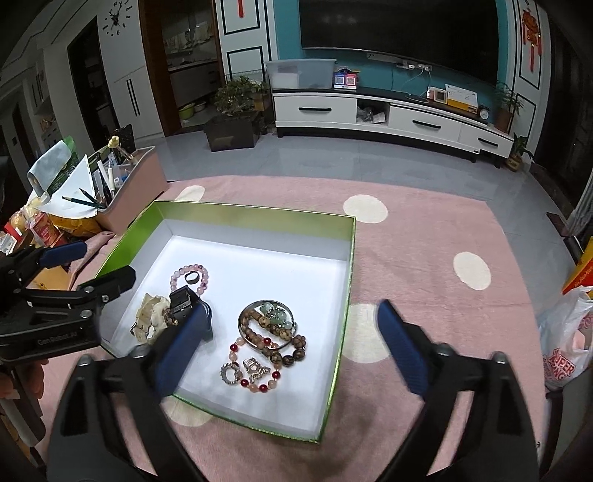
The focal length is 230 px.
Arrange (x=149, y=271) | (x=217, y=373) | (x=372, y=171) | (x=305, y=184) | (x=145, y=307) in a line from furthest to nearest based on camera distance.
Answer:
(x=372, y=171) > (x=305, y=184) > (x=149, y=271) > (x=145, y=307) > (x=217, y=373)

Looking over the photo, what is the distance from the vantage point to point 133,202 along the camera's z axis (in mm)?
366

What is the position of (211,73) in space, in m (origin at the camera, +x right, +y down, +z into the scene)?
(-1.296, -2.631, 2.717)

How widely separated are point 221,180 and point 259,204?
0.399 feet

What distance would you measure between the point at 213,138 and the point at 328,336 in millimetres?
1717

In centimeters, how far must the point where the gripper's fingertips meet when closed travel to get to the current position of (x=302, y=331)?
11.0

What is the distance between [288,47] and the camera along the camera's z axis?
52.89 inches

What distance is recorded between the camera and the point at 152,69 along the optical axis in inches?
61.09

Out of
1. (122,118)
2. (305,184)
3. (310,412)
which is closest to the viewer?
(310,412)

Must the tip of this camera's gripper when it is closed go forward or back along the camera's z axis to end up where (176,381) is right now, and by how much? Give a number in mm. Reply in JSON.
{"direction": "back", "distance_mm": 61}

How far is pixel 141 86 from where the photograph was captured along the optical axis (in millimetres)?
1659

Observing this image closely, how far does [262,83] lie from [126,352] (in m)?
1.921

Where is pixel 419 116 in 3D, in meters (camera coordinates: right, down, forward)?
(0.906, -0.895, 1.277)

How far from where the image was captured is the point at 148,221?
0.912 feet

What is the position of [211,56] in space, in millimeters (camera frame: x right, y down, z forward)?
(-1353, -3061, 2684)

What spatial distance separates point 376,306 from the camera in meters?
0.236

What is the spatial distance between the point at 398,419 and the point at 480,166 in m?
2.063

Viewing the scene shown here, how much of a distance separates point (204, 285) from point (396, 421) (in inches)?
10.37

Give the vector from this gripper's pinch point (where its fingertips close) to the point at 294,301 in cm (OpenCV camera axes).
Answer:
(0.1, 3.1, 11.9)

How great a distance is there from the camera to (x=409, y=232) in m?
0.308

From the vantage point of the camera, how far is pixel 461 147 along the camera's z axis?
1.335m

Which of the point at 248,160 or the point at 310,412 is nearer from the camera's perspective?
the point at 310,412

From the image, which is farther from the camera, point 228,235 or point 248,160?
point 248,160

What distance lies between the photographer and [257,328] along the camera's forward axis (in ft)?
0.746

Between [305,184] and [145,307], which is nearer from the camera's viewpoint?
[145,307]

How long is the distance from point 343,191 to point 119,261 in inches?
14.26

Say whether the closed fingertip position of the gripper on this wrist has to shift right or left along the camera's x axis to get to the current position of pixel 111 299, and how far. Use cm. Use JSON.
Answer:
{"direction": "left", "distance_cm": 12.3}
